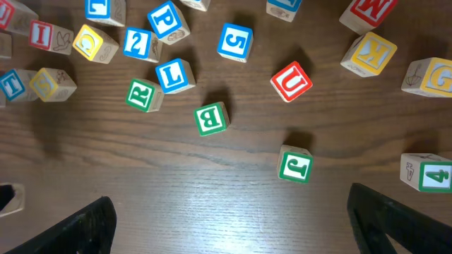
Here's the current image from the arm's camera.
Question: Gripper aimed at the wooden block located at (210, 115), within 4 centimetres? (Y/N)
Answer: Y

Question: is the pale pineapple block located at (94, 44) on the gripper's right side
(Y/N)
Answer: N

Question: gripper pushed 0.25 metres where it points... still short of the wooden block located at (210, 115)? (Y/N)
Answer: N

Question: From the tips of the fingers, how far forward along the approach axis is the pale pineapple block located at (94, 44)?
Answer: 19.3 centimetres

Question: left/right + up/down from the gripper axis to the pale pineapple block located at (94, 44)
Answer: 14.3 centimetres to the left / 4.8 centimetres up

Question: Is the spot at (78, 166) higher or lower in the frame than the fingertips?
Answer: higher

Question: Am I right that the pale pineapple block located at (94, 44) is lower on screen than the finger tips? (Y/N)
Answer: N

